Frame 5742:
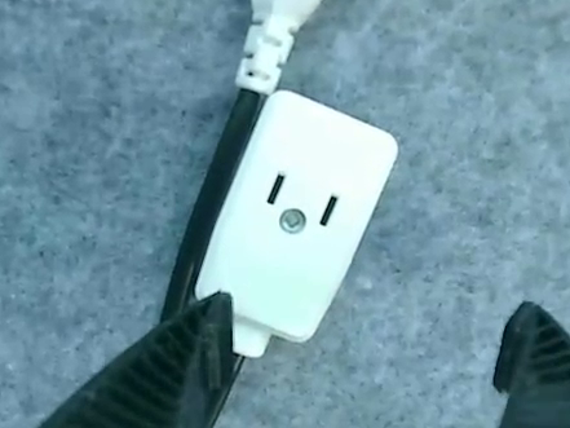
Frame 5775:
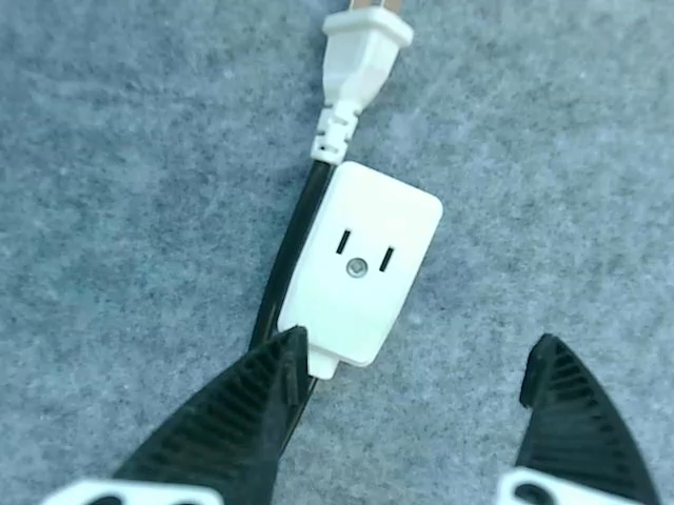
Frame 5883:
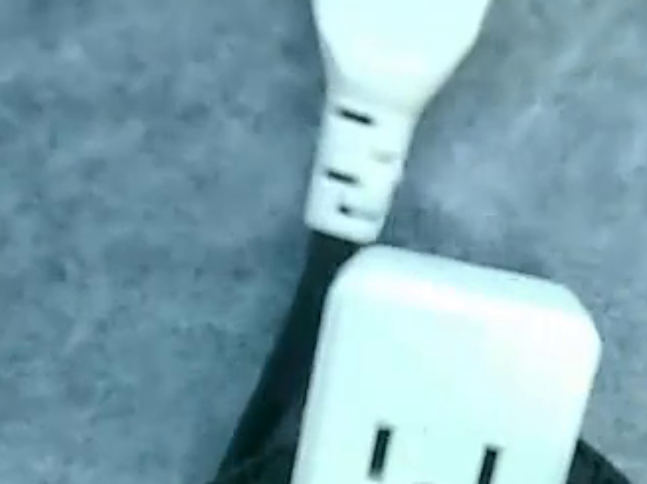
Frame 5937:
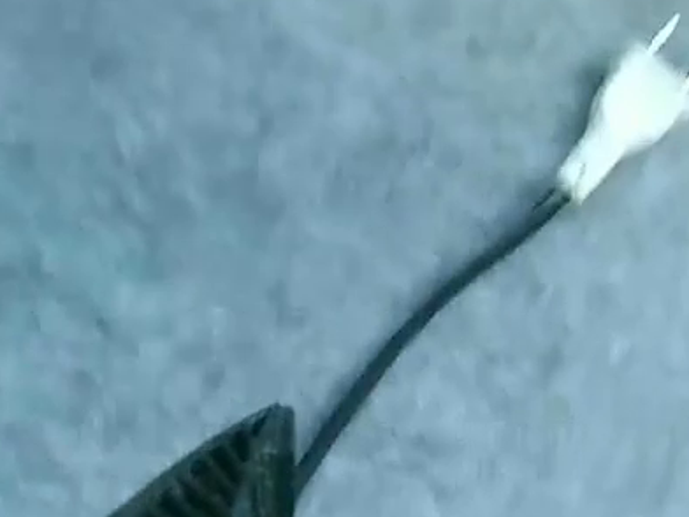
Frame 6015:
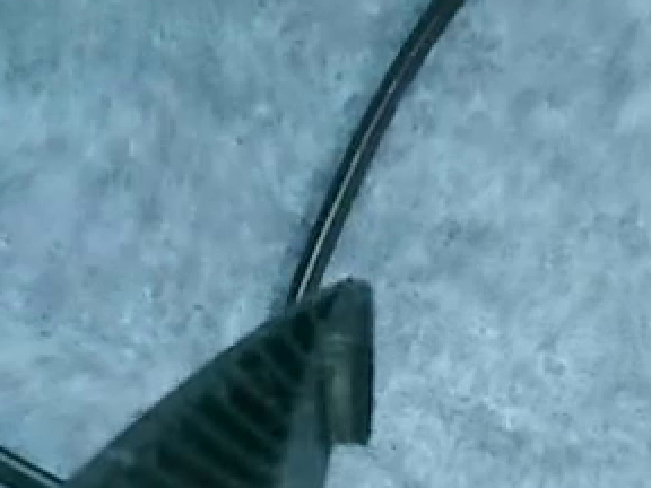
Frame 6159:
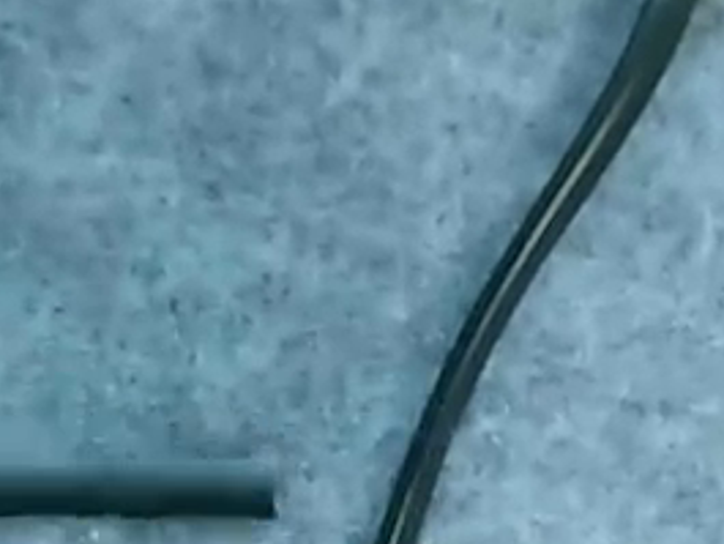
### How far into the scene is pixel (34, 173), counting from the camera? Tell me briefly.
It's about 14.3 centimeters away.

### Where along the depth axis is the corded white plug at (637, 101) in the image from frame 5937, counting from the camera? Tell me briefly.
The corded white plug at (637, 101) in the image from frame 5937 sits about 19.0 centimeters away.

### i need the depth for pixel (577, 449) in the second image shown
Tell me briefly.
8.4 centimeters from the camera.

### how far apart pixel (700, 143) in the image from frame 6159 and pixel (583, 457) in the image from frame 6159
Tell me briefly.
Straight line: 3.8 centimeters.

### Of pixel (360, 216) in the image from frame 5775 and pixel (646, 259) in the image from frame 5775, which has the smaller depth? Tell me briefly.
Going with pixel (360, 216) in the image from frame 5775.

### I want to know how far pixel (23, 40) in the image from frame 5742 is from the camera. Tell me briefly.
Estimated at 13.4 centimeters.

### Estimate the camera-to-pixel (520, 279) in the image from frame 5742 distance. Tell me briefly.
About 14.3 centimeters from the camera.

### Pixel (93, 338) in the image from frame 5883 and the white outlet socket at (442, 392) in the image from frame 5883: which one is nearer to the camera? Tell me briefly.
The white outlet socket at (442, 392) in the image from frame 5883 is closest.

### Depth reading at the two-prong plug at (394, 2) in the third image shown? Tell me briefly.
About 10.0 centimeters from the camera.

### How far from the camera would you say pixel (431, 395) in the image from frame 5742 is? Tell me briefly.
About 14.7 centimeters.

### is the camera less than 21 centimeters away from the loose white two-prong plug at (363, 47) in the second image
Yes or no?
Yes

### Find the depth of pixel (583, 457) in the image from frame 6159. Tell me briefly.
13.8 centimeters, roughly.

